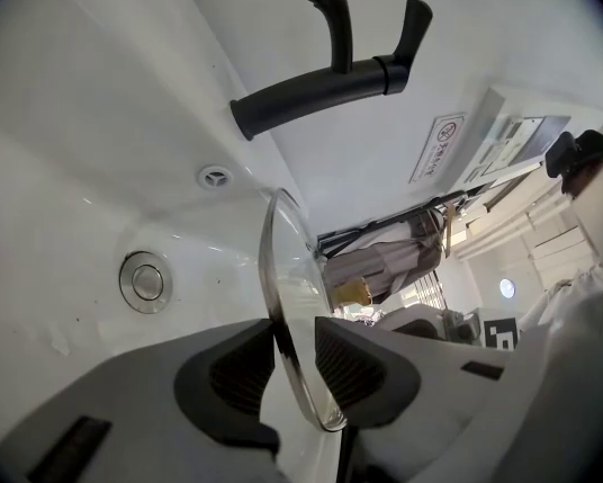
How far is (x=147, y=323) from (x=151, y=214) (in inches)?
4.08

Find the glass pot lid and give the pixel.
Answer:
[290,271]

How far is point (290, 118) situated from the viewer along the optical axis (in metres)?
0.15

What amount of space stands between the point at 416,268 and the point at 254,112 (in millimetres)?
996

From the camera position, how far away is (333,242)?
68.9cm

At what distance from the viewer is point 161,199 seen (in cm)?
12.6

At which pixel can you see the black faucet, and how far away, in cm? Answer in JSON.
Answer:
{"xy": [315, 83], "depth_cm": 12.2}

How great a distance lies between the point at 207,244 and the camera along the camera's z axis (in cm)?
20.6

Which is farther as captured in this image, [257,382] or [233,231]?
[233,231]

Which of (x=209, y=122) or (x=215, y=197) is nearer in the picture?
(x=209, y=122)

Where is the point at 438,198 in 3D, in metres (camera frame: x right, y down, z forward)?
(0.588, -0.176, 0.607)

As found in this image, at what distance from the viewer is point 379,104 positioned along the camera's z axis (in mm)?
240

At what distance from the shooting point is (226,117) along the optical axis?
11.8cm

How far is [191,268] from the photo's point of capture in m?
0.18

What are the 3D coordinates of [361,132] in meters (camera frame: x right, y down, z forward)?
(0.123, -0.217, 0.293)

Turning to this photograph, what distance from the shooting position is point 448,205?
0.70 metres

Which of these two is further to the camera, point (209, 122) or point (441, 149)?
point (441, 149)

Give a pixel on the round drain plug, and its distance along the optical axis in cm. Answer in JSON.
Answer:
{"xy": [144, 278], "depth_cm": 12.1}

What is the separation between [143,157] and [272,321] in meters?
0.15

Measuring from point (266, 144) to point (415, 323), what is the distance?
30.2 centimetres
